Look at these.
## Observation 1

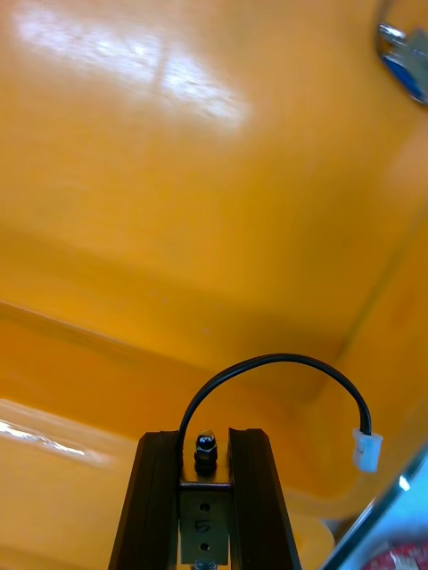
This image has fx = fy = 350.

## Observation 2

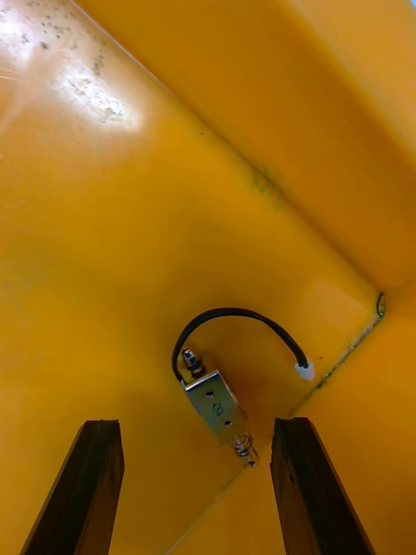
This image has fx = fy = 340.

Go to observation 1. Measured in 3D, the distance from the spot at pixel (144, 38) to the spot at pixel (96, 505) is 33.7 cm.
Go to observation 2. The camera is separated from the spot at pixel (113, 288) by 12.2 cm.
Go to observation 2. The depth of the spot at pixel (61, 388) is 12.7 cm.
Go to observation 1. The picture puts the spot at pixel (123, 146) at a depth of 18.2 cm.
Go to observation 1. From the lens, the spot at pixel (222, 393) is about 22.2 cm away.
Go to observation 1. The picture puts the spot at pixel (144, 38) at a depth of 16.3 cm.
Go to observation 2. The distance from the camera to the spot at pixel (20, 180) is 10.8 cm.
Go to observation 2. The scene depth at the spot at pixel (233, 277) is 12.9 cm.
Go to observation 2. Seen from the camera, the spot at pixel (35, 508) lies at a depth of 13.7 cm.
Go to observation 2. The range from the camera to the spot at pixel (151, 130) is 11.2 cm.
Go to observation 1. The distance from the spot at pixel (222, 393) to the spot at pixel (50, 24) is 21.9 cm.
